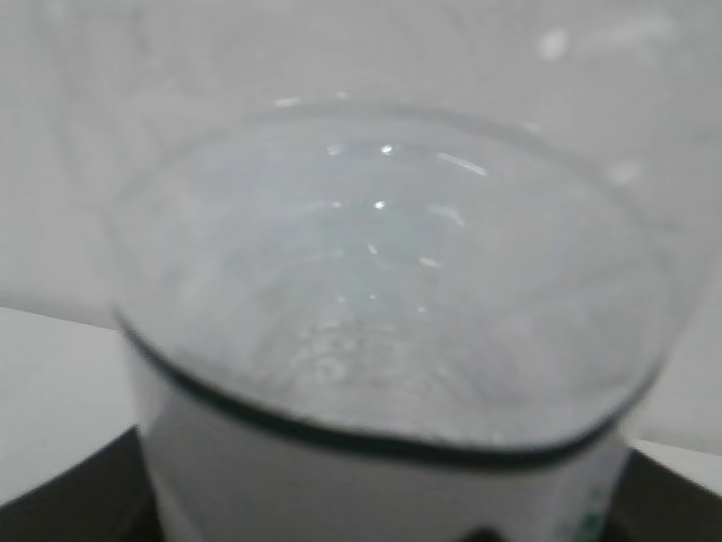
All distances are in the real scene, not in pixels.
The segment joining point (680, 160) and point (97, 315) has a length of 44 cm.
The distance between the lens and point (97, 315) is 46 cm.
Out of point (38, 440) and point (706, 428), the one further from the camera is point (706, 428).
